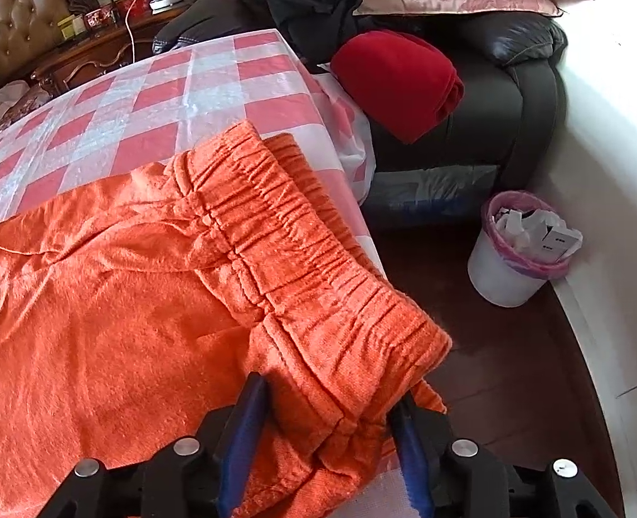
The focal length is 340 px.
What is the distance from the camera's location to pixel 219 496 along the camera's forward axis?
2.30 inches

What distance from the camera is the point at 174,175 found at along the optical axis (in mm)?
152

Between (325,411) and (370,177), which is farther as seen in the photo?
(370,177)

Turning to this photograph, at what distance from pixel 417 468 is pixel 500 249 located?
2.315ft

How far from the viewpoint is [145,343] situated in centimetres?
12.4

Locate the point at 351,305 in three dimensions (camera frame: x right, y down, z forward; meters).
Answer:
(0.011, 0.015, 0.110)

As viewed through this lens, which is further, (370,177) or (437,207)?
(437,207)

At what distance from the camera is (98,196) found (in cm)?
16.9

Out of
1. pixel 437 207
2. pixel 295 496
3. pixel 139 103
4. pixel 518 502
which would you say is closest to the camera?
pixel 518 502

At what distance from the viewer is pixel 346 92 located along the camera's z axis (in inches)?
20.69

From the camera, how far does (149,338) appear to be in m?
0.12

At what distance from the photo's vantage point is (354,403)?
9.2 centimetres

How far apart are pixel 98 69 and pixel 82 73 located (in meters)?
0.06

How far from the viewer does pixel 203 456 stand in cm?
6.7

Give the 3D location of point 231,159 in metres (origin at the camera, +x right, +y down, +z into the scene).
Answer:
(-0.038, -0.044, 0.144)

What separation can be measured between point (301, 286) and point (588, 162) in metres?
0.82

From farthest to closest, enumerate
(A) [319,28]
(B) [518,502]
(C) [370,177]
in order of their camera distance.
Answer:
1. (C) [370,177]
2. (A) [319,28]
3. (B) [518,502]

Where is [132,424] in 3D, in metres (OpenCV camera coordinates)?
(-0.073, 0.062, 0.109)

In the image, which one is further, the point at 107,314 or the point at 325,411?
the point at 107,314

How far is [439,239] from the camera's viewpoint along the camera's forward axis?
3.091 ft

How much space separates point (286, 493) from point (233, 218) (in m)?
0.10

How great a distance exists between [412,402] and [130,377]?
106 mm

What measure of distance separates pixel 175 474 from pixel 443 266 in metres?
0.91
